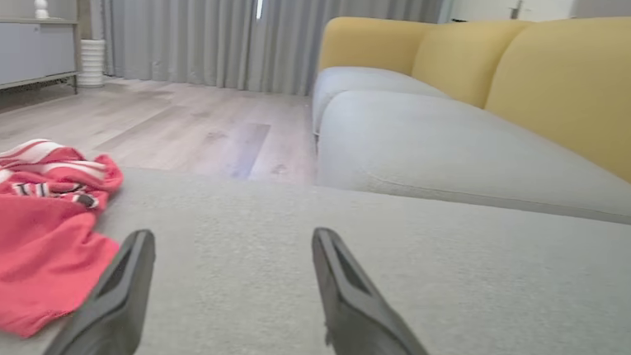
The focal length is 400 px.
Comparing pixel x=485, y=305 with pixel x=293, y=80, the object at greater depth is pixel x=293, y=80.
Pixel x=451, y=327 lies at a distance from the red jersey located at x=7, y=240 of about 12.7 in.
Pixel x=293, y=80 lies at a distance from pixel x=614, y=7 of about 99.1 in.
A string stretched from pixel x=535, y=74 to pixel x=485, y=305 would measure 52.0 in.
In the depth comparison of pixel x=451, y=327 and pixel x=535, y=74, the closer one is pixel x=451, y=327.
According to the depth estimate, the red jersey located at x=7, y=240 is 10.2 in from the camera.
